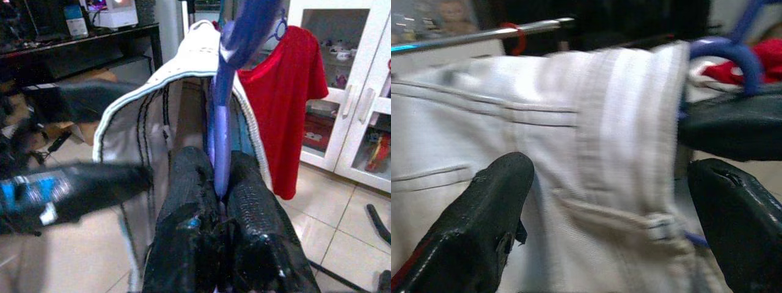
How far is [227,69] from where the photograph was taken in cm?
6.1

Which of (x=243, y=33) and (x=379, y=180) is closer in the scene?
(x=243, y=33)

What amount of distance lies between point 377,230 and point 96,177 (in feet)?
3.963

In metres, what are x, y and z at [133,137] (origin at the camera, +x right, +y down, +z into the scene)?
(-0.034, -0.004, 0.134)

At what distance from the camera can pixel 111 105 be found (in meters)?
0.105

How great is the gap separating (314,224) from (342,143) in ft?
1.279

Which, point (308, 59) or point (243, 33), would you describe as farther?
point (308, 59)

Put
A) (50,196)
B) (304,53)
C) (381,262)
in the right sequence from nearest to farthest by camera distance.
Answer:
(50,196)
(304,53)
(381,262)

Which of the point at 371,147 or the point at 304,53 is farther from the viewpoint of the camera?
the point at 371,147

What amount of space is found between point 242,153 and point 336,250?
1.061m

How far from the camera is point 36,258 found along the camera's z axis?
38.05 inches

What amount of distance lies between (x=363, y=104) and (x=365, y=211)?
45.8 centimetres

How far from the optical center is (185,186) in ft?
0.223

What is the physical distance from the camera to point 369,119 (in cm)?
100.3

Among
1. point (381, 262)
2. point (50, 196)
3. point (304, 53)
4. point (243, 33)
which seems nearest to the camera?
point (243, 33)

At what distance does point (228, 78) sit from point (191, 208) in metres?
0.034

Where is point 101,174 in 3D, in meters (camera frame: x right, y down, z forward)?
(-0.040, 0.013, 0.105)

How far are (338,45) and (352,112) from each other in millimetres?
292

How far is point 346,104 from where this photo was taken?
1.010 m

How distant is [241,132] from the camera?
10.8 cm

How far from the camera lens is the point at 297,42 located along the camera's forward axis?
0.554 meters

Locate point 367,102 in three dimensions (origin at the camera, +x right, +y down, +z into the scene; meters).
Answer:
(0.673, -0.165, 0.963)

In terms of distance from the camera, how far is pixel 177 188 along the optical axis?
0.068 metres
